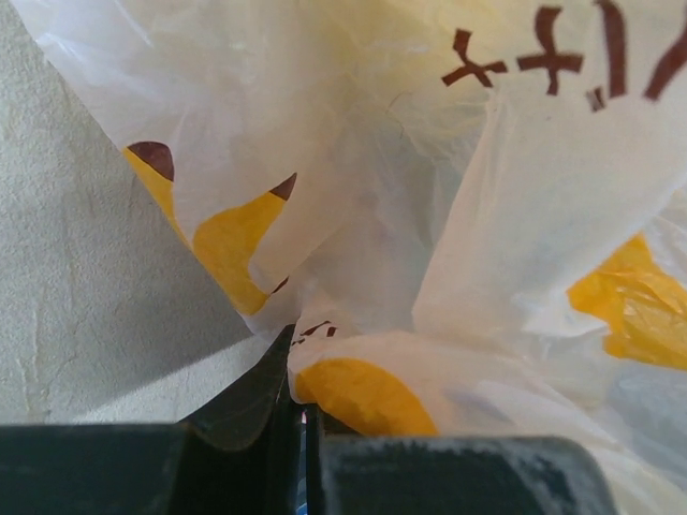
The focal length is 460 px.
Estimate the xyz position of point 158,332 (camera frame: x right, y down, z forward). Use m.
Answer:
(-0.054, 0.022, 0.133)

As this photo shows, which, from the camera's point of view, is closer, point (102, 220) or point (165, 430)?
point (165, 430)

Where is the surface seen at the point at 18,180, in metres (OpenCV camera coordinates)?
(-0.070, -0.016, 0.096)

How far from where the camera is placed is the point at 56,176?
0.100m

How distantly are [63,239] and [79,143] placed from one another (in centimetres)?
2.4

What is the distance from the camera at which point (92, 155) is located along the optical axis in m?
0.102

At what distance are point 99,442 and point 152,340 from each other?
4.24 inches

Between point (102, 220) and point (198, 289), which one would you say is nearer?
point (102, 220)

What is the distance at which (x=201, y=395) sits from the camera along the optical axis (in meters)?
0.153

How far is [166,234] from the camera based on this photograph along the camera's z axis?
0.396 ft

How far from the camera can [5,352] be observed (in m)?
0.111

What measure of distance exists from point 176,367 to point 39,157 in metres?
0.073

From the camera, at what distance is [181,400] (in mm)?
149

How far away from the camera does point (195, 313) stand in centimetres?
13.7

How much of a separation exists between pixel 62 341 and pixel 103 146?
0.174 feet

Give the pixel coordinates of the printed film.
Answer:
[514,204]

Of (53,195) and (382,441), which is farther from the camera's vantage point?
(53,195)

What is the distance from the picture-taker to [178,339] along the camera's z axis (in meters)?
0.138
